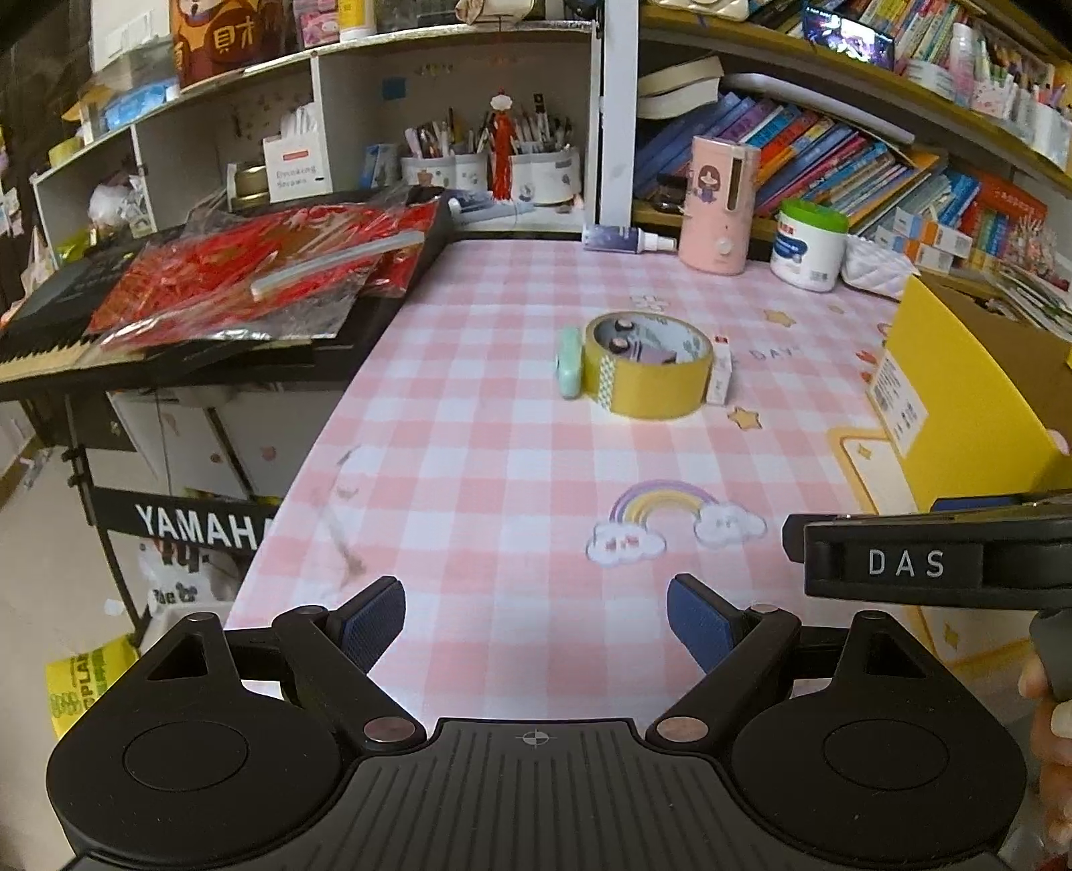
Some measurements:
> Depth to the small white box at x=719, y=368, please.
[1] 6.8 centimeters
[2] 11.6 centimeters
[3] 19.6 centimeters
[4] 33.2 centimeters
4
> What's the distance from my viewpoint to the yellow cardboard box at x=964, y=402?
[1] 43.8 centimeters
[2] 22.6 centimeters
2
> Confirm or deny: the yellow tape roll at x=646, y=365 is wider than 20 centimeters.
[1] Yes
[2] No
2
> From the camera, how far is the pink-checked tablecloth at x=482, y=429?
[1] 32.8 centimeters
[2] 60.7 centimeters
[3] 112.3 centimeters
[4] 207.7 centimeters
1
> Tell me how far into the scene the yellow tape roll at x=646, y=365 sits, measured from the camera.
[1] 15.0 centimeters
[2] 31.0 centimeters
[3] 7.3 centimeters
2
